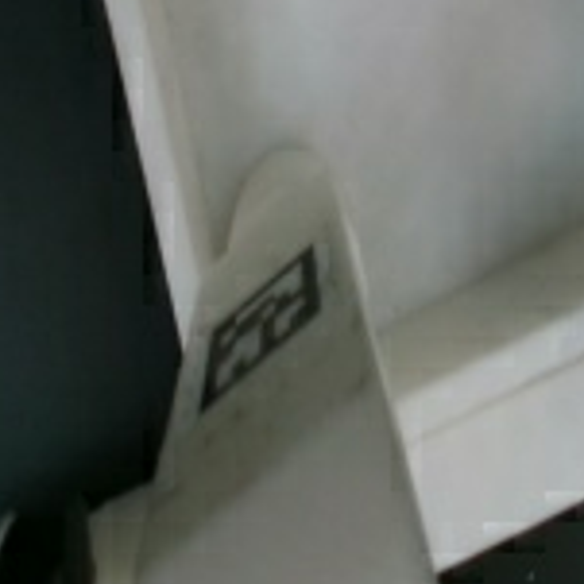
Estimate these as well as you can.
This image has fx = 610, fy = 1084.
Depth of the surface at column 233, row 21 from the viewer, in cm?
15.1 cm from the camera.
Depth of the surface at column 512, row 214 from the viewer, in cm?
16.2 cm from the camera.
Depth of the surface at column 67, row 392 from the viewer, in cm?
17.2 cm from the camera.
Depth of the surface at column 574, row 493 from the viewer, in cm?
14.8 cm from the camera.
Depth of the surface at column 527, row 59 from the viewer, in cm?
15.5 cm from the camera.
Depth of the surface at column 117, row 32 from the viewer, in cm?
12.4 cm from the camera.
